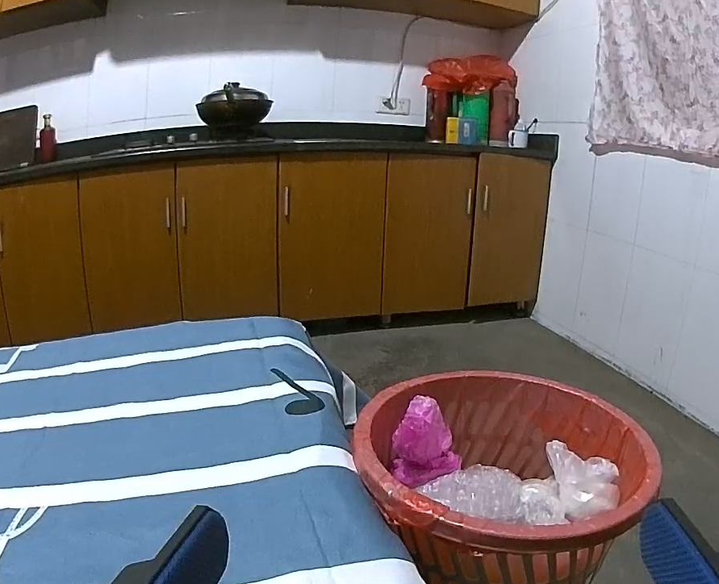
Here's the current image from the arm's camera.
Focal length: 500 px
Tell me the distance from the camera to the surface at 524,123.
2.24 m.
depth from camera for the surface at 643,143
1.50 m.
Need depth of the surface at 57,262 from the camera.
1.63 m.
For this image, determine the depth of the surface at 447,276.
2.08 m.
Tell me the distance from the viewpoint to the surface at 619,277.
1.68 m.
Judging from the image, how far is the surface at 57,262 from the surface at 643,143?
2.15 m.
Depth to the surface at 385,338, please.
2.01 m.
Estimate how far the surface at 524,123 lies from the surface at 533,302 in the physical scene.
0.88 m.
